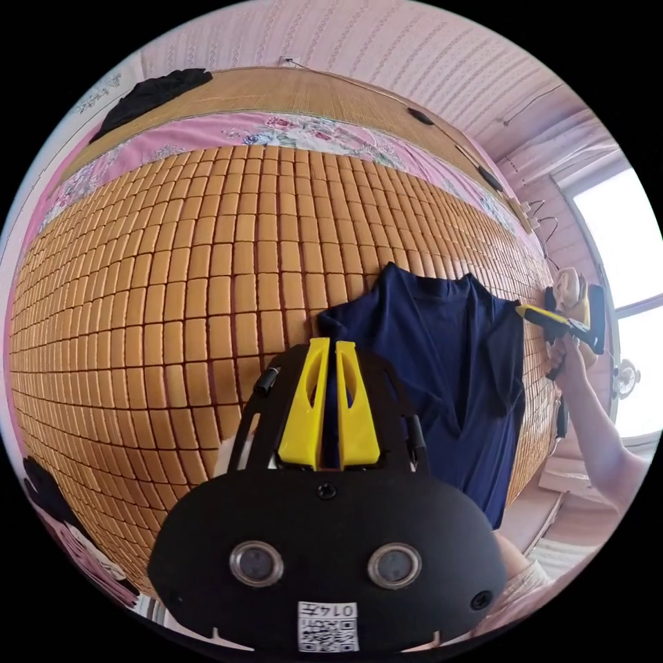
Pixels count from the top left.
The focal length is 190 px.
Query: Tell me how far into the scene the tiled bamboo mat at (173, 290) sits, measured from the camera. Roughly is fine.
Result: 13 cm, roughly.
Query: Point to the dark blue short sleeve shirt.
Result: (448, 373)
